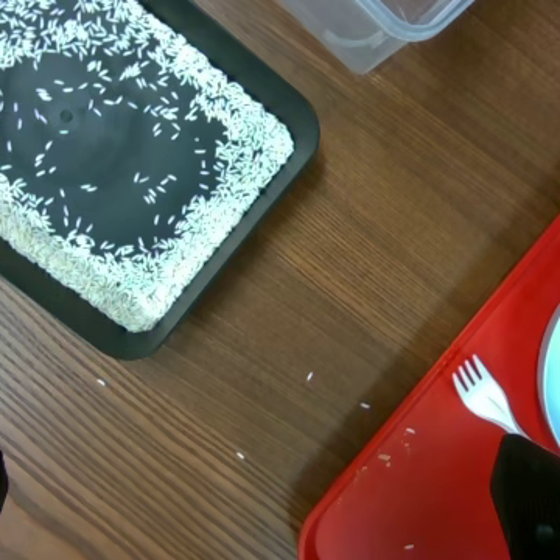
**Where's the red tray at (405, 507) relative to you, gripper frame, all three ways?**
Right: 10.8 centimetres, down: 22.8 centimetres, forward: 17.8 centimetres

